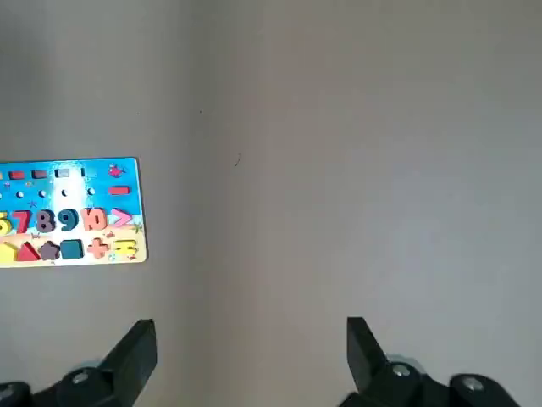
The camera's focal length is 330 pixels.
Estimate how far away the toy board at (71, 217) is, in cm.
56.5
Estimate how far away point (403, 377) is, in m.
0.09
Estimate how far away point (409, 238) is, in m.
0.56
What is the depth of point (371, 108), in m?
0.52
